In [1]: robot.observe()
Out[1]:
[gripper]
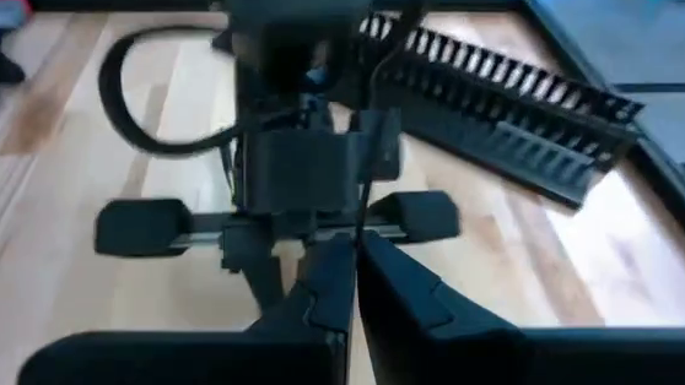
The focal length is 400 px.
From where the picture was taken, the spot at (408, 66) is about 391 mm away.
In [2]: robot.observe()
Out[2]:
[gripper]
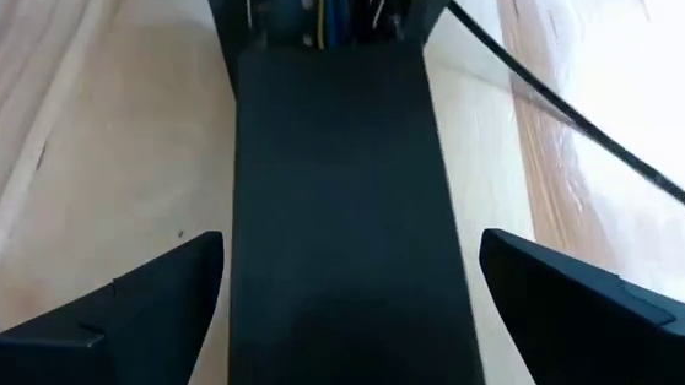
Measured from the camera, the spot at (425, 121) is 97 mm away.
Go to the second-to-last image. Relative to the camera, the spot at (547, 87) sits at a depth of 377 mm.
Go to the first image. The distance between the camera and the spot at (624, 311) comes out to 273 mm.
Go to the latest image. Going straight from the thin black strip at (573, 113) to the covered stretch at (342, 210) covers 145 mm.
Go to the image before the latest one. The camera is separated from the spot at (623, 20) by 2063 mm.
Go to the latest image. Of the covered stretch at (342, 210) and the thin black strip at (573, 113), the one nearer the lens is the covered stretch.
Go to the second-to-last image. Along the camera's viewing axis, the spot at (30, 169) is 311 mm out.
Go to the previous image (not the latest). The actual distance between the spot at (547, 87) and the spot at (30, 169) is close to 457 mm.
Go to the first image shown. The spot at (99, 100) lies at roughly 364 mm from the camera.
